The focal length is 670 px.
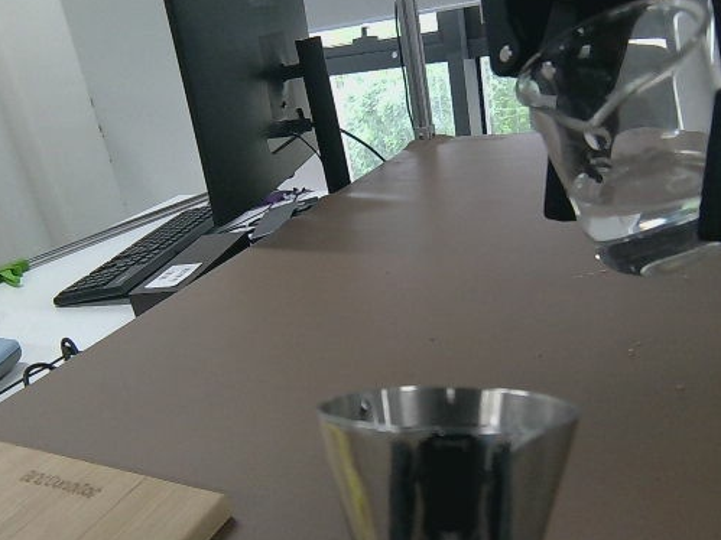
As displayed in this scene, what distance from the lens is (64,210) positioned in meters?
2.447

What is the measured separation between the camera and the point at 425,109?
132.2 centimetres

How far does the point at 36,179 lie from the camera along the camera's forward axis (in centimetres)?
243.6

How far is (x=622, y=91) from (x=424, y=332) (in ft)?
1.392

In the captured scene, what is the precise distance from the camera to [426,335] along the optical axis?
1.884ft

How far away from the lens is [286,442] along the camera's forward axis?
466 millimetres

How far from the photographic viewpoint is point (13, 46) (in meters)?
2.237

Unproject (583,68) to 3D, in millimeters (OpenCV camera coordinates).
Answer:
(58, -52, 174)

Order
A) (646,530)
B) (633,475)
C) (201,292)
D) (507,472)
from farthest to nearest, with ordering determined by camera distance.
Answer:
1. (201,292)
2. (633,475)
3. (646,530)
4. (507,472)

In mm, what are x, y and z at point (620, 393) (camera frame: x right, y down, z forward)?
(176, 84, 447)

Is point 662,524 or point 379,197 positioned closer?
point 662,524

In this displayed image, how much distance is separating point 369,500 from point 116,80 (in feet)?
7.950

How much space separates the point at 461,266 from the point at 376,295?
3.91 inches

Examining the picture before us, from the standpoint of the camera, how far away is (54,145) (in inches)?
92.11

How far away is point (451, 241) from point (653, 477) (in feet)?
1.458

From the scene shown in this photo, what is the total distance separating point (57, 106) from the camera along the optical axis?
2.268 metres

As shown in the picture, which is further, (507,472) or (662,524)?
(662,524)

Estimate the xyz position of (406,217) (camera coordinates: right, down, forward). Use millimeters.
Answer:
(62, -71, 902)

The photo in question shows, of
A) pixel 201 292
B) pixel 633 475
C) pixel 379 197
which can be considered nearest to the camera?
pixel 633 475

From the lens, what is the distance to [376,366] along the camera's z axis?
1.780 feet

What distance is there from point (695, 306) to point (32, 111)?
2.315 metres

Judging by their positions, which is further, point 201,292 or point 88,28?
point 88,28

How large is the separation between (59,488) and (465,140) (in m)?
1.018
